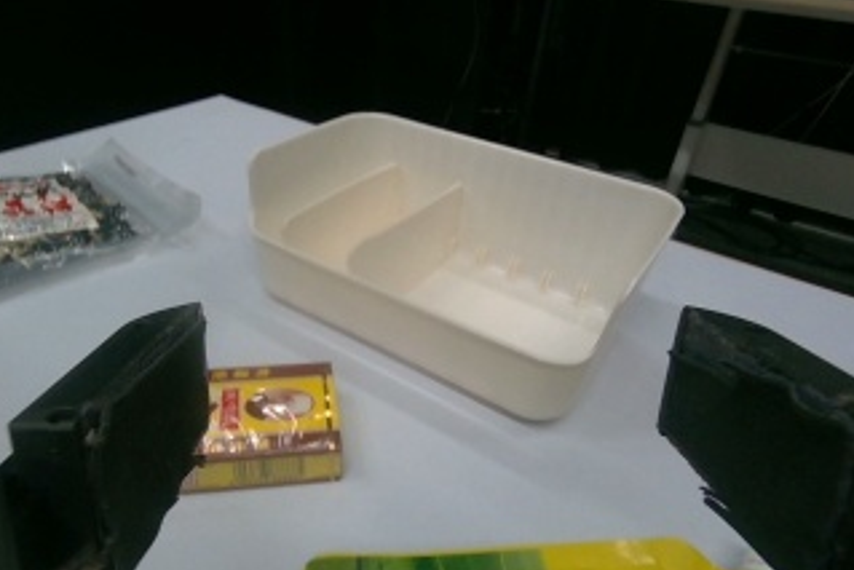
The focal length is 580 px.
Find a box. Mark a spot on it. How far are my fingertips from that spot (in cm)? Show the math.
Where the fingertips would meet: pixel (422, 356), depth ≈ 11.2 cm
Box: pixel (271, 437), depth ≈ 26.3 cm
Ahead = object depth - fingertip depth = 26.3 - 11.2 = 15.1 cm
Right of the fingertips ≈ -5.6 cm
Down from the fingertips ≈ 4.8 cm
Distance = sqrt(ahead^2 + right^2 + down^2) = sqrt(15.1^2 + (-5.6)^2 + 4.8^2) = 16.8 cm
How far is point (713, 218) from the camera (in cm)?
191.7
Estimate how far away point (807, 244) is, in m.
1.802
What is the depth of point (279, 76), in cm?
160.4
